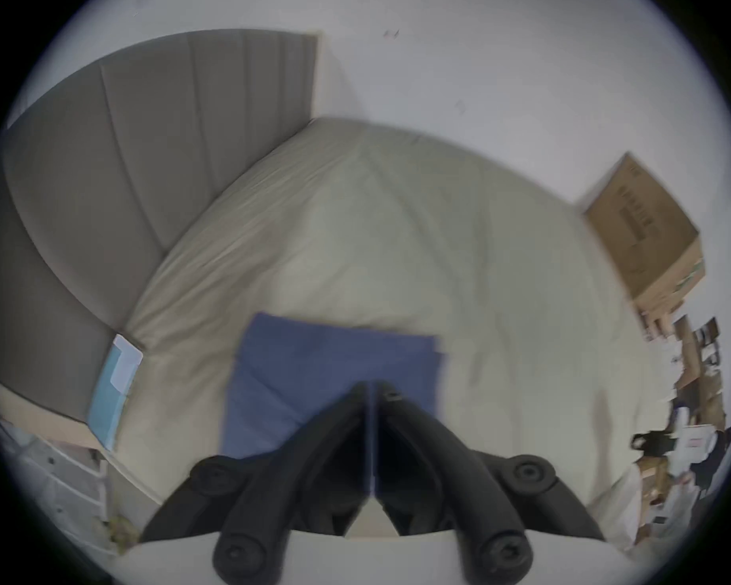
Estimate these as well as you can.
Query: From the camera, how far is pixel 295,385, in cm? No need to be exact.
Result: 23cm
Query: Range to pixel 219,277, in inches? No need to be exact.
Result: 11in
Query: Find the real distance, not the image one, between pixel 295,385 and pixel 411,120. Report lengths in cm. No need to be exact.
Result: 98cm
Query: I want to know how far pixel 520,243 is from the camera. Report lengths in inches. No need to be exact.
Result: 18in
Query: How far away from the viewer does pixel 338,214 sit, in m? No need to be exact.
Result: 0.39m
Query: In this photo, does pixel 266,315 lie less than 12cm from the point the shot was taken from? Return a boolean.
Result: false
